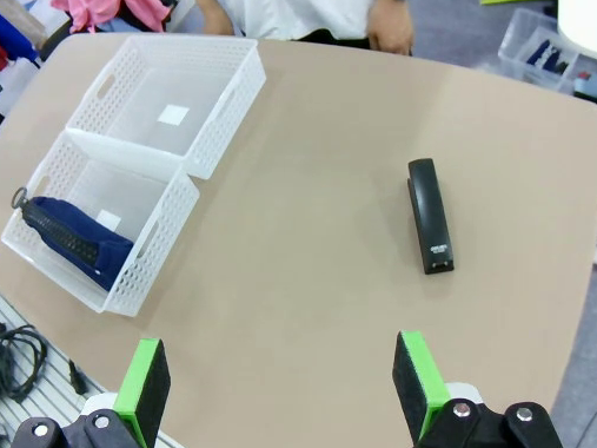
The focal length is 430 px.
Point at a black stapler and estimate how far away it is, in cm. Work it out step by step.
Location: (430, 217)
Edges: (419, 160), (440, 271)
Apparent size = √((440 − 419)² + (271 − 160)²) = 113 px
True size ≈ 11.9 cm
Distance from the camera = focal length × true size ÷ apparent size = 430 × 11.9 ÷ 113 = 45.3 cm
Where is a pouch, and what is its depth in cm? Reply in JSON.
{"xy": [78, 241], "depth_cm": 51.0}
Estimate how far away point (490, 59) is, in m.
1.581
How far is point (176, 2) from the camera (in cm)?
244.5
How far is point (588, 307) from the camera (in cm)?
111.0
